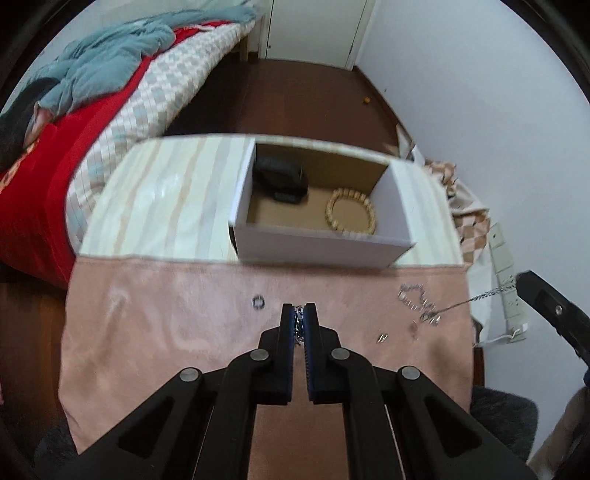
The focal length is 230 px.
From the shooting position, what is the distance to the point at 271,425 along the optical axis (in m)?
0.175

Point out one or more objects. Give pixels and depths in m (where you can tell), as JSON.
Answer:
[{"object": "silver chain", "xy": [297, 332]}, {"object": "striped cover", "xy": [166, 196], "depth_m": 0.265}, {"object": "small dark ring", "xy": [258, 302]}, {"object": "pink cloth", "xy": [166, 332], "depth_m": 0.197}, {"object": "gold bead bracelet", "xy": [350, 214]}, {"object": "bed", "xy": [74, 148]}]

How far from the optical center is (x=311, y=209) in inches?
11.37

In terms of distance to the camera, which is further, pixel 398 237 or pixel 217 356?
pixel 398 237

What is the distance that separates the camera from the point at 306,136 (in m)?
1.041

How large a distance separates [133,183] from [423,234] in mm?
449

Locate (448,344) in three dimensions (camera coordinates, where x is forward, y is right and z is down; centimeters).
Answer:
(23.9, 20.7, 12.8)

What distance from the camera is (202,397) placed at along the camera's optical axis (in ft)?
0.201

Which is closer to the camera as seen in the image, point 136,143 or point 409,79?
point 136,143

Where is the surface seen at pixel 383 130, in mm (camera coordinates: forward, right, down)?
(1220, 553, -768)

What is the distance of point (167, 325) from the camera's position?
0.658 ft

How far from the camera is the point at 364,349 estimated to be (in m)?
0.225

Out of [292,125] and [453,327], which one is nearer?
[453,327]

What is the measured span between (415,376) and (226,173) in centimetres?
31.2

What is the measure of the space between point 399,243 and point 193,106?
1394 mm

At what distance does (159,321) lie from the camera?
0.656ft

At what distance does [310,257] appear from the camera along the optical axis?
0.787 feet

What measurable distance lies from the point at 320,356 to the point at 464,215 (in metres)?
0.818
